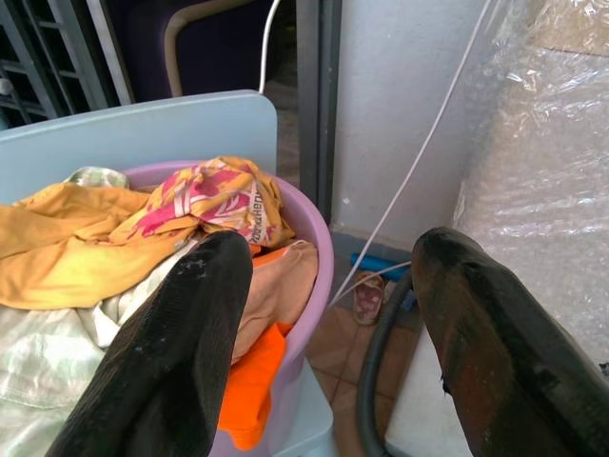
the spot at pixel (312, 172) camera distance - 100cm
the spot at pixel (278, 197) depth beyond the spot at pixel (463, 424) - 39cm
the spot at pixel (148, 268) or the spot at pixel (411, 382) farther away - the spot at pixel (411, 382)
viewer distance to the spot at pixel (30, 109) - 124cm
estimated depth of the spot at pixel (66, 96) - 120cm
